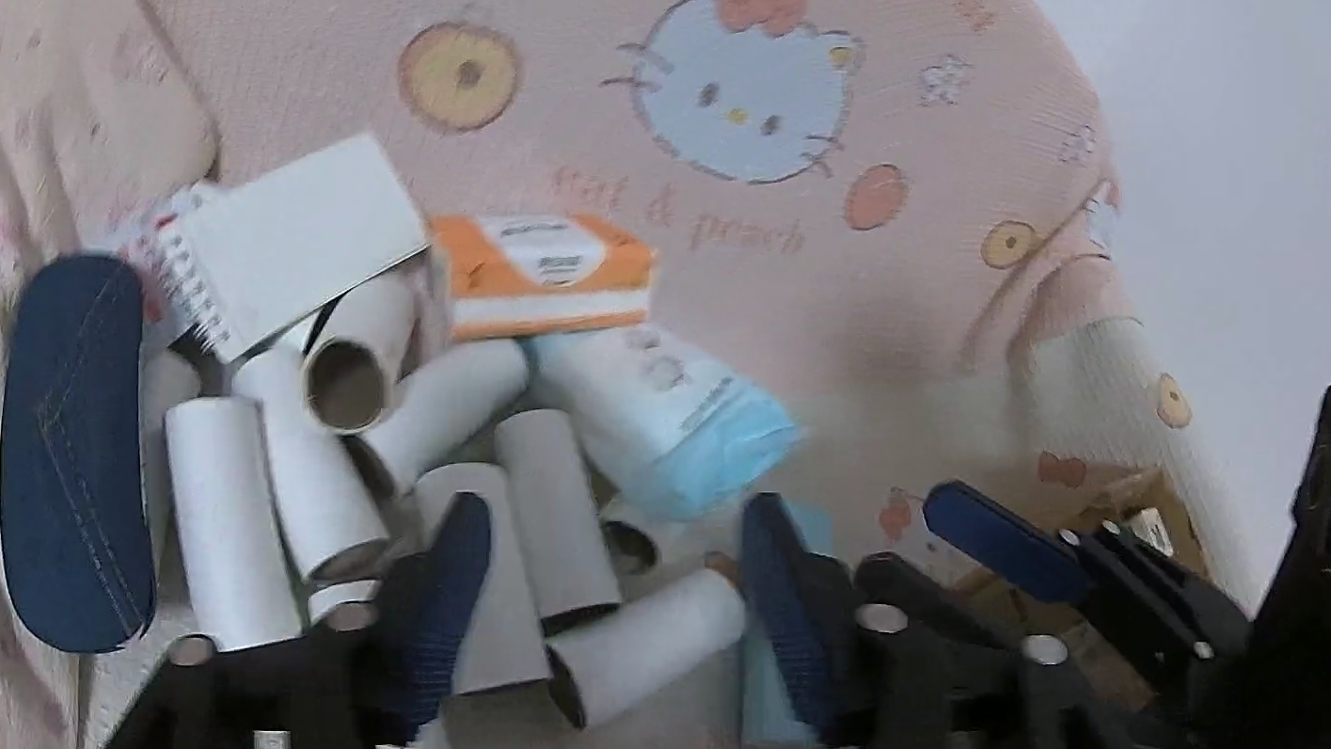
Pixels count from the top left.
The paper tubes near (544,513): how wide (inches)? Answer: roughly 1.5 in
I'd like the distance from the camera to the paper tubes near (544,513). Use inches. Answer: roughly 9.7 in
